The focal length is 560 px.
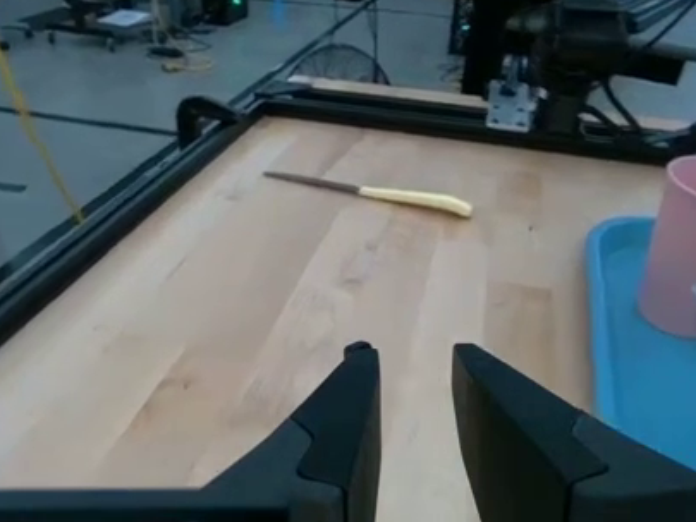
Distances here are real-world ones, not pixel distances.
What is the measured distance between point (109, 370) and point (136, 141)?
2.608 metres

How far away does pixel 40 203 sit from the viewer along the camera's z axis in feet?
7.248

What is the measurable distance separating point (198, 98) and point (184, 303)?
13.13 inches

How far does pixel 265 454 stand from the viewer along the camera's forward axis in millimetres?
65

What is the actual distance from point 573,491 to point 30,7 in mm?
5382

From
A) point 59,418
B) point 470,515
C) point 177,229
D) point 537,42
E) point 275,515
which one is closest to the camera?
point 275,515

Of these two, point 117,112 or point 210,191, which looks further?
point 117,112

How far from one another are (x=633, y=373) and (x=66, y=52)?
4.412 meters

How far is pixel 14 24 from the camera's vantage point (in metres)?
4.014

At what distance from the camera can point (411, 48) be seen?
3749 mm

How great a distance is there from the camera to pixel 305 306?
40.5cm

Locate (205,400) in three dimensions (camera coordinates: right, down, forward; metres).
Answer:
(-0.084, 0.083, 0.329)

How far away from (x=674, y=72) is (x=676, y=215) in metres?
0.688

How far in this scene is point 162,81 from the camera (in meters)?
3.448

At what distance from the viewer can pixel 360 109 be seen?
0.710 metres

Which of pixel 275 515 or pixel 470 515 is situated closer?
pixel 275 515

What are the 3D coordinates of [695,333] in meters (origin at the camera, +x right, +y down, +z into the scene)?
(0.241, 0.051, 0.379)

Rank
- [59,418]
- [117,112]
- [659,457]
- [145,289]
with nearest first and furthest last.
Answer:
1. [659,457]
2. [59,418]
3. [145,289]
4. [117,112]

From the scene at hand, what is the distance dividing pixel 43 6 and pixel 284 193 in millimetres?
4893

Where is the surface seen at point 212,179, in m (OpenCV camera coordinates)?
(-0.136, -0.082, 0.564)

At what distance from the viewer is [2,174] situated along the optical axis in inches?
94.73

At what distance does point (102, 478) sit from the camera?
285mm

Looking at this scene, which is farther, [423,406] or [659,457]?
[423,406]
